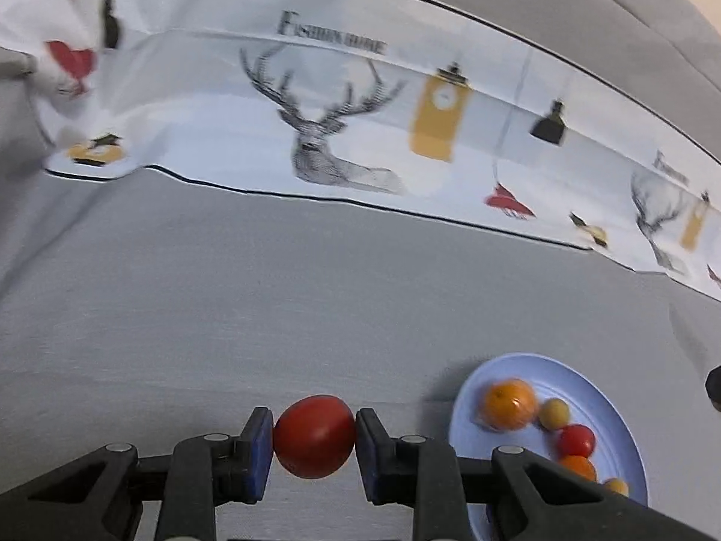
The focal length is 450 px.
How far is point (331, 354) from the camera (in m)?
0.312
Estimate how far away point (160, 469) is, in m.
0.092
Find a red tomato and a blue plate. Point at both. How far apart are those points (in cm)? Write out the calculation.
Red tomato: pixel (313, 439), depth ~ 14.4 cm
Blue plate: pixel (617, 458), depth ~ 30.3 cm
Offset in the image plane ~ 26.8 cm
Depth offset = 30.3 - 14.4 = 15.9 cm
Total distance = sqrt(offset in the image plane**2 + depth offset**2) = sqrt(26.8**2 + 15.9**2) = 31.2 cm
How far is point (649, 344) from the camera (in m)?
0.434
